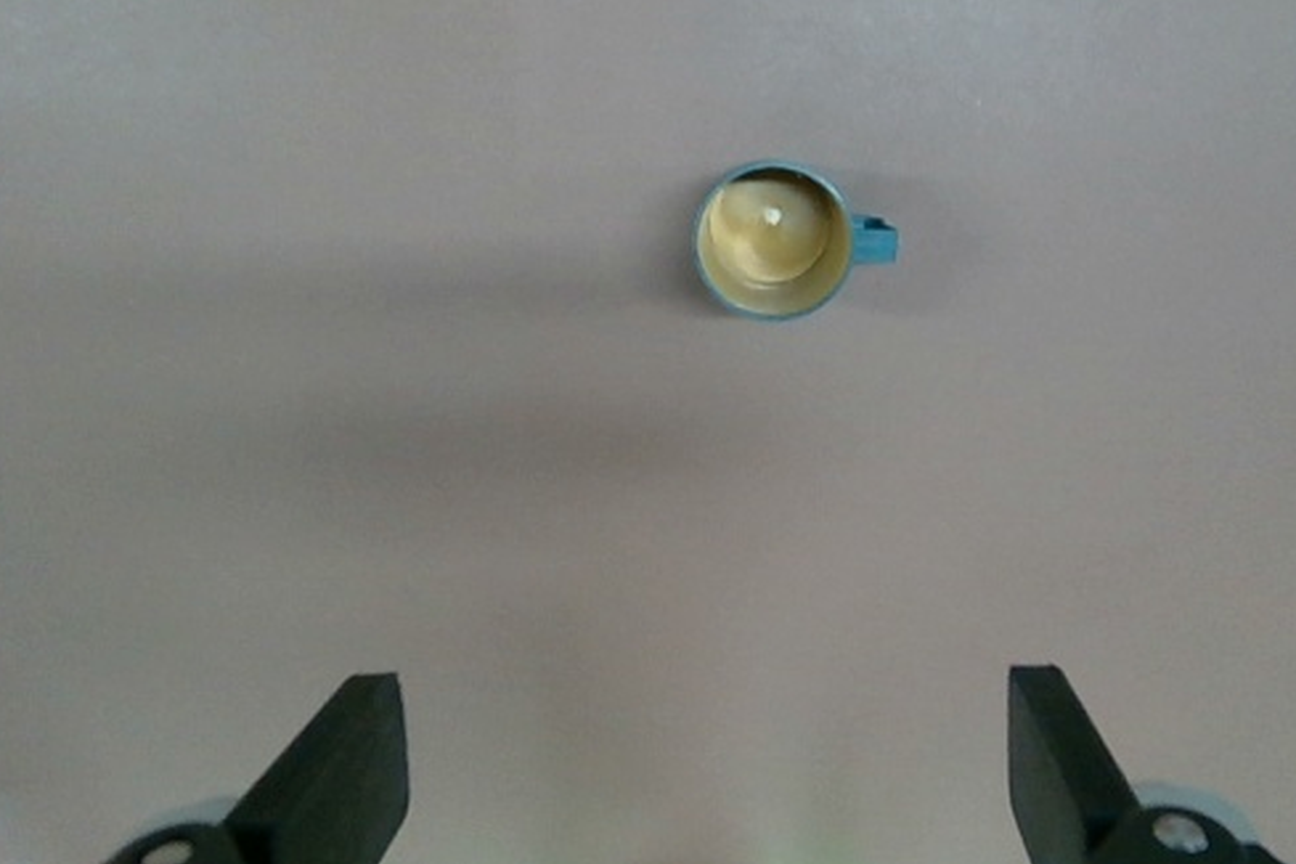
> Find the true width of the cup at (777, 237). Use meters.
0.095 m.
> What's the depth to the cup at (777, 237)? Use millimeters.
601 mm.
